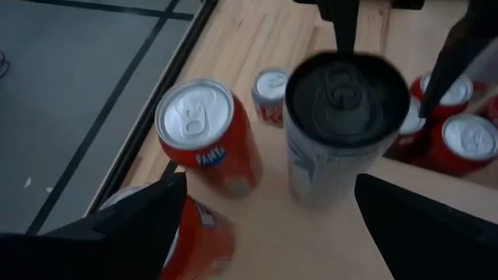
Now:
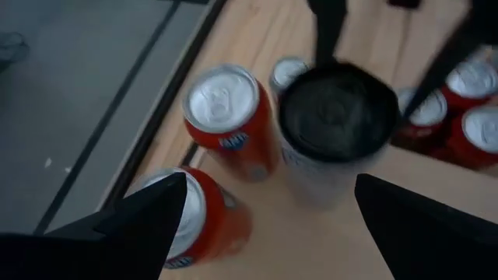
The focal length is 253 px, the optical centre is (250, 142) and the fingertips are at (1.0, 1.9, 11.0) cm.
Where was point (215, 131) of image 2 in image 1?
[190, 147]
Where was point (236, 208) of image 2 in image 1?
[215, 225]
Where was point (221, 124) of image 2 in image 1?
[197, 141]
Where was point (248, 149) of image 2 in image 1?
[228, 164]
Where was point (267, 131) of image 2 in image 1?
[247, 145]
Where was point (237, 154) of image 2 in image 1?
[216, 170]
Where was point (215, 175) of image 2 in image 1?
[194, 192]
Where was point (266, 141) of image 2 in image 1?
[247, 155]
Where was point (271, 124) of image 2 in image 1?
[251, 138]
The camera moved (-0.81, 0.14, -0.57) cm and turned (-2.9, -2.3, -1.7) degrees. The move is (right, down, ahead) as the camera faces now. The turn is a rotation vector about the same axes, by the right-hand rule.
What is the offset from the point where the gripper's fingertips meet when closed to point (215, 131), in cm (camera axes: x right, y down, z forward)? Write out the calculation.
Match in image 1: (190, 147)
Lens distortion: small
With the camera's turn undone = (190, 147) rotated by (2.9, 2.3, 1.7) degrees = (201, 133)
Disparity in x = 201 - 215 = -14 px
Pixels from centre = 201 - 250 = -49 px
Depth = (focal length * move right - pixels from centre * move ahead) / disparity = (253 * (-0.81) - (-49) * (-0.57)) / (-14) = (-204.93 - 27.93) / (-14) = -232.86 / (-14) = 16.6 cm
Right of the camera = (x - centre x) * depth / focal length = (215 - 250) * 16.6 / 253 = -2.3 cm
Down from the camera = (y - centre y) * depth / focal length = (131 - 142) * 16.6 / 253 = -0.7 cm
Offset = (right, down, depth) - fingertips = (-2.3, -0.7, 16.6) - (1.0, 1.9, 11.0) = (-3.3, -2.6, 5.6) cm
Between the fingers? no
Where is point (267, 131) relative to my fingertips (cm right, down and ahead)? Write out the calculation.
Match in image 1: (247, 145)
Lens distortion: small
With the camera's turn undone = (247, 145) rotated by (2.9, 2.3, 1.7) degrees = (257, 132)
Disparity in x = 257 - 267 = -10 px
Pixels from centre = 257 - 250 = 7 px
Depth = (focal length * move right - pixels from centre * move ahead) / disparity = (253 * (-0.81) - 7 * (-0.57)) / (-10) = (-204.93 - (-3.99)) / (-10) = -200.94 / (-10) = 20.1 cm
Right of the camera = (x - centre x) * depth / focal length = (267 - 250) * 20.1 / 253 = 1.4 cm
Down from the camera = (y - centre y) * depth / focal length = (131 - 142) * 20.1 / 253 = -0.9 cm
Offset = (right, down, depth) - fingertips = (1.4, -0.9, 20.1) - (1.0, 1.9, 11.0) = (0.4, -2.8, 9.1) cm
Between the fingers? no
